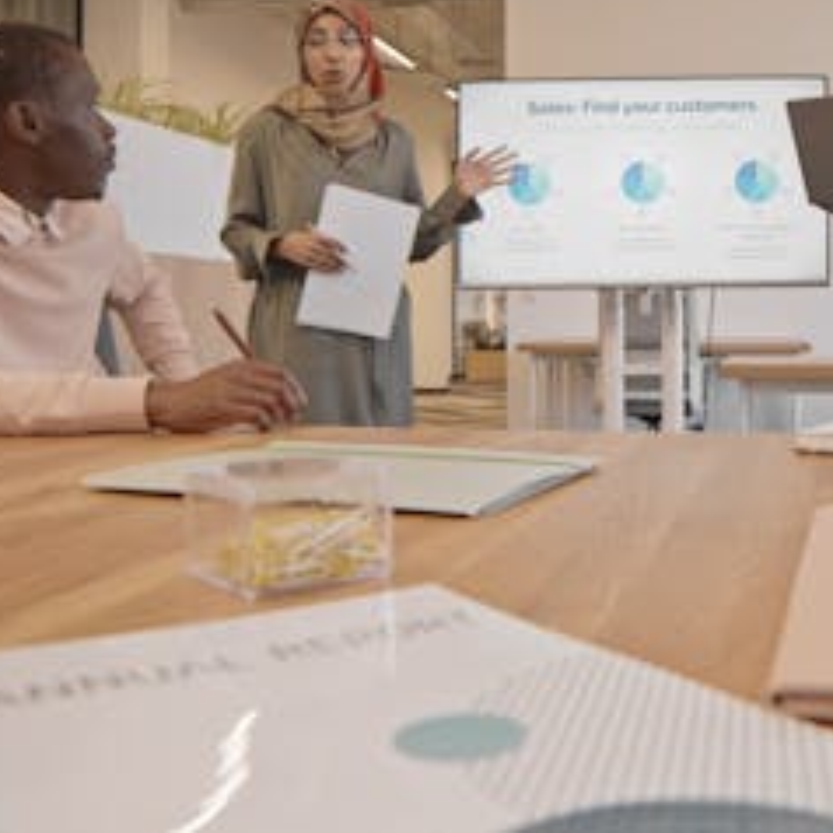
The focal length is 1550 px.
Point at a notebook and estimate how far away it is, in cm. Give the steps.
Pixel: (397, 474)
Edge pixels: (85, 477), (593, 470)
Size in pixels = sqrt((593 - 85)**2 + (477 - 470)**2) = 508 px
Real size ~ 31.1 cm
Distance from the camera = focal length * real size / size in pixels = 1550 * 31.1 / 508 = 94.9 cm
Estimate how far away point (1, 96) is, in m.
1.401
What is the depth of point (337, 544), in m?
0.712
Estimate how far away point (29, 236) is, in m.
1.389
